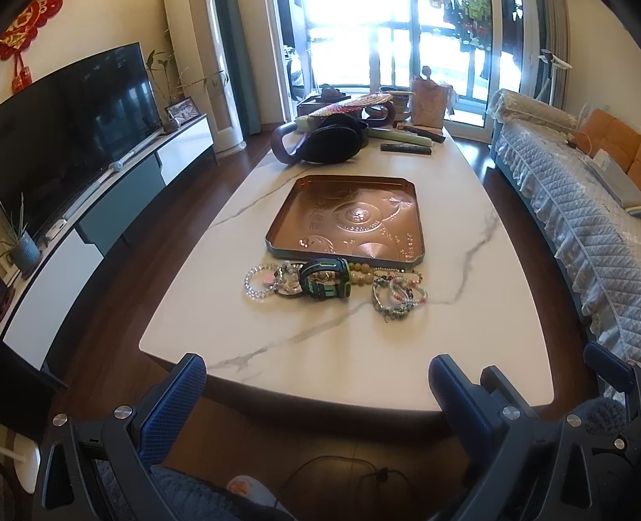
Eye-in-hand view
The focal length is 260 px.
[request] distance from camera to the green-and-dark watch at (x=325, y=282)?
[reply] 337 mm
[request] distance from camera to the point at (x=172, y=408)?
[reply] 75 mm
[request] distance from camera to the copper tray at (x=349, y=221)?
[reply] 468 mm
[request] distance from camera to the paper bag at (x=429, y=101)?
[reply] 791 mm
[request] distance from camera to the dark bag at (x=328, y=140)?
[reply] 565 mm
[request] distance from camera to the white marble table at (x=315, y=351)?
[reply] 300 mm
